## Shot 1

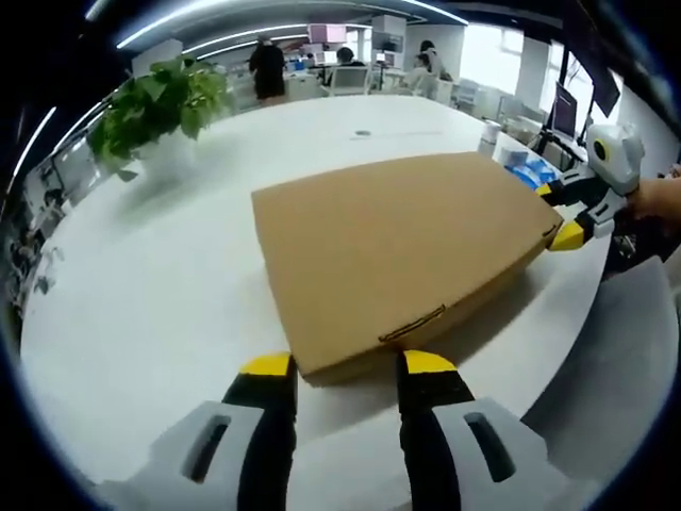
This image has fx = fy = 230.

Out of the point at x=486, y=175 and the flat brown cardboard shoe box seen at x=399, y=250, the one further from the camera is the point at x=486, y=175.
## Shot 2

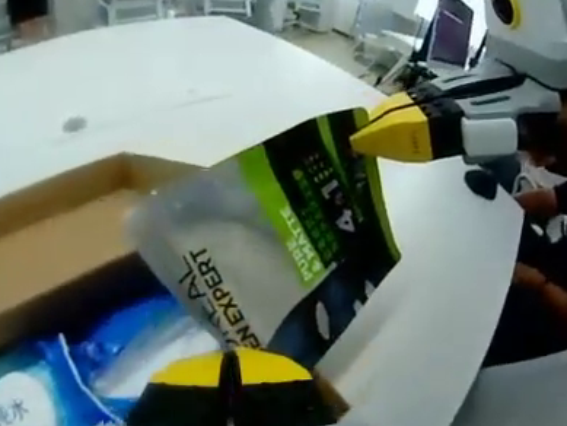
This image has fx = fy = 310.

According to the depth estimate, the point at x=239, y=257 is 13.4cm from the camera.
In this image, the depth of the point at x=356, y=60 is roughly 237.4cm.
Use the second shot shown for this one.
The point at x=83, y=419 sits 12.7cm from the camera.
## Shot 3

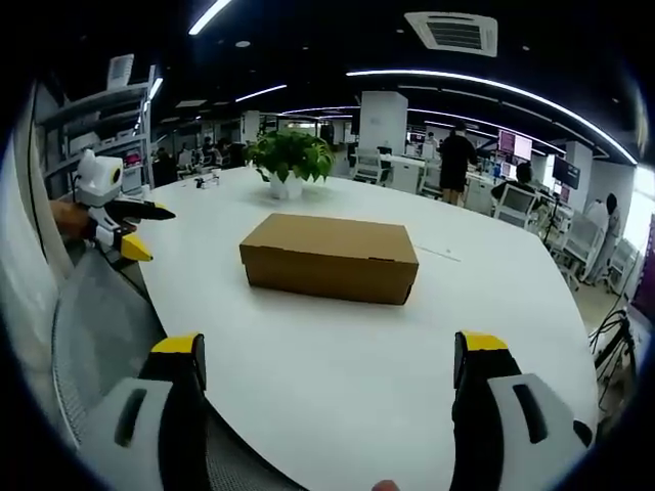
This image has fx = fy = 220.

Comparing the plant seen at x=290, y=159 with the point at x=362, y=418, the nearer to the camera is the point at x=362, y=418.
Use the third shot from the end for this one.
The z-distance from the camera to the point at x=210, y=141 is 56.2cm.
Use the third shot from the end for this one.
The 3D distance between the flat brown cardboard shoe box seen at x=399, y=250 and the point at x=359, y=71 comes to 276.6cm.
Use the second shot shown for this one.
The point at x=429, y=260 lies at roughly 36.5cm from the camera.
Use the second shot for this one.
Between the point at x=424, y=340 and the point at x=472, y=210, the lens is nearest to the point at x=424, y=340.
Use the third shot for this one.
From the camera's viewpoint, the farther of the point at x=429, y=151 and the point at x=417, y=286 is the point at x=429, y=151.
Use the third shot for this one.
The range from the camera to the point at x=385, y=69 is 312.1cm.
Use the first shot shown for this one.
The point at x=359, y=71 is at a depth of 195.7cm.
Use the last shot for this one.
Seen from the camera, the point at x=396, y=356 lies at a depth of 26.1cm.
